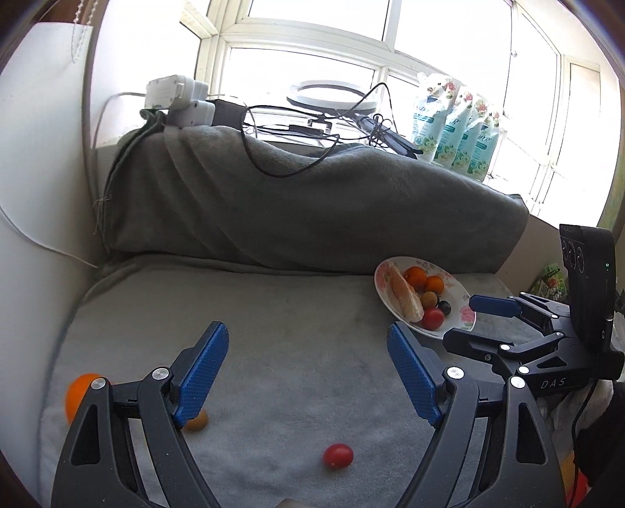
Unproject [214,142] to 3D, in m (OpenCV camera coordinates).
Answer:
(-0.107, -0.134, 0.236)

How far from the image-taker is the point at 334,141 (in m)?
0.291

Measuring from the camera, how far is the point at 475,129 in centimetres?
42.1

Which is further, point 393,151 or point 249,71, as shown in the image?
point 249,71

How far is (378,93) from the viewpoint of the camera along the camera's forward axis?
0.856 metres

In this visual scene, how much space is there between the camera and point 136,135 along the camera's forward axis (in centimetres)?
21.6

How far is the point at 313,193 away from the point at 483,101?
1.796ft

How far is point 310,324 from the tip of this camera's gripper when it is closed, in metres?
0.165

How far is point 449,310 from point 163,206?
0.442 meters

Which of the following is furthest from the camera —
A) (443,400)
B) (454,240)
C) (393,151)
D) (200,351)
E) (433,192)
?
(454,240)

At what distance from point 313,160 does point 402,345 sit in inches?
8.65

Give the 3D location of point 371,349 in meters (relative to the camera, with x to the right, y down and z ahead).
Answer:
(0.076, 0.108, 0.270)

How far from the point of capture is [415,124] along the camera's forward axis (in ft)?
1.480

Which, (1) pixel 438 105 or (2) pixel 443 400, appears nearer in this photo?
(2) pixel 443 400

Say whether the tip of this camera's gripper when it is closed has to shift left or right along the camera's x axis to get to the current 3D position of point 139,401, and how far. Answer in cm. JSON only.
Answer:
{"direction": "left", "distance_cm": 5.4}

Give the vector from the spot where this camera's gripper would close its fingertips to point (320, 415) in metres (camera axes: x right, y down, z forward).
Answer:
(0.012, 0.115, 0.065)

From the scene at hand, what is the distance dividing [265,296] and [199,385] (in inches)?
9.43

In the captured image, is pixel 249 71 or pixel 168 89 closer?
pixel 168 89

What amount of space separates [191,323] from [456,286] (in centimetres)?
40.7

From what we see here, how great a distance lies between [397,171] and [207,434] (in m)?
0.366

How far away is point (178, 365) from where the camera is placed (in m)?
0.076

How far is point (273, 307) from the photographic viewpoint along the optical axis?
0.988ft

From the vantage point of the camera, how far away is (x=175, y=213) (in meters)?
0.285

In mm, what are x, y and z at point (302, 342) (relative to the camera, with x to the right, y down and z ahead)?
(-7, 96, 265)

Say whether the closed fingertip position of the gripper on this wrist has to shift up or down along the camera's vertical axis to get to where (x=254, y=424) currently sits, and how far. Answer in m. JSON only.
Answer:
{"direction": "down", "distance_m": 0.116}

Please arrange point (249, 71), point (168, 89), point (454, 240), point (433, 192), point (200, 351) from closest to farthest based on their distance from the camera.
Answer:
point (200, 351) < point (168, 89) < point (433, 192) < point (454, 240) < point (249, 71)

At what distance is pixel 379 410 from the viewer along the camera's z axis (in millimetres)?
204
